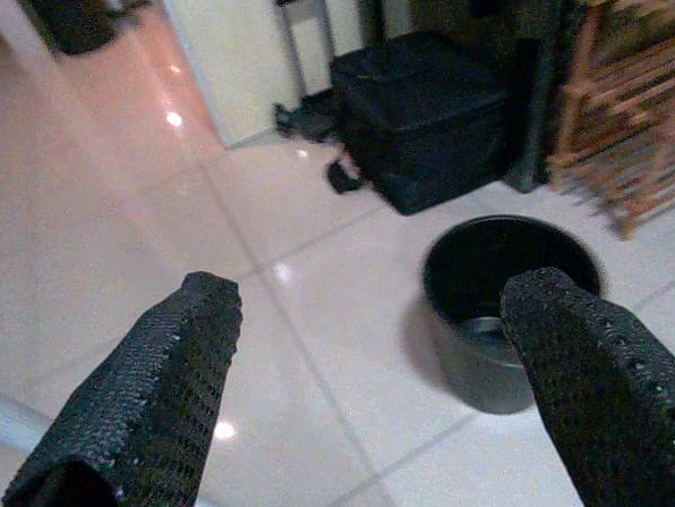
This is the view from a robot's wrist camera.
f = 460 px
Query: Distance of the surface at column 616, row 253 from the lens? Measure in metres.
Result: I'd estimate 0.886 m.
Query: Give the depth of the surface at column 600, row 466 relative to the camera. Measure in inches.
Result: It's about 2.7 in away.
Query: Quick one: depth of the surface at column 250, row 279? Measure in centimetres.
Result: That's 102.2 cm.
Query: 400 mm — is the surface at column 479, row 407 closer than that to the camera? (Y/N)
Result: N
